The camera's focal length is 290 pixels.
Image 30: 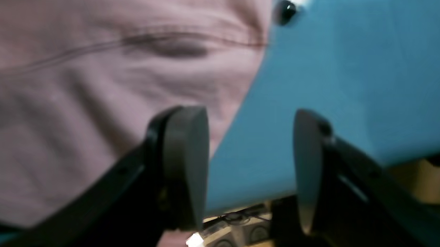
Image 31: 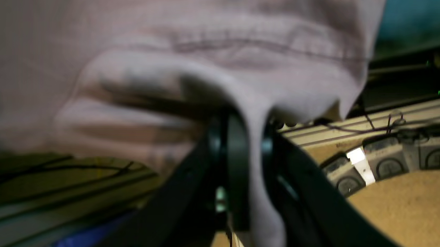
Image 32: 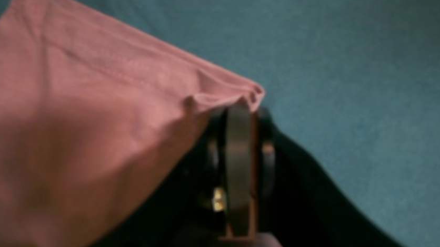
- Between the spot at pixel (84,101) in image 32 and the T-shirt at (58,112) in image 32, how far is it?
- 0.013m
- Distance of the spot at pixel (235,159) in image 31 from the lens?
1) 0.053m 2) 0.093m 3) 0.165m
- 2)
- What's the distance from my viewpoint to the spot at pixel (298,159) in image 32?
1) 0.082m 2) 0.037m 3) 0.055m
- 1)
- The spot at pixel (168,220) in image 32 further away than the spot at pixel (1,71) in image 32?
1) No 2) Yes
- 1)
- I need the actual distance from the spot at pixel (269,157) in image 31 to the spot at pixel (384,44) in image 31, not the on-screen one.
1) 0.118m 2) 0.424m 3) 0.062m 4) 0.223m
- 1)
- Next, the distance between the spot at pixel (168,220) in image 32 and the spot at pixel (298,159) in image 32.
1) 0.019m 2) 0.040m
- 2)
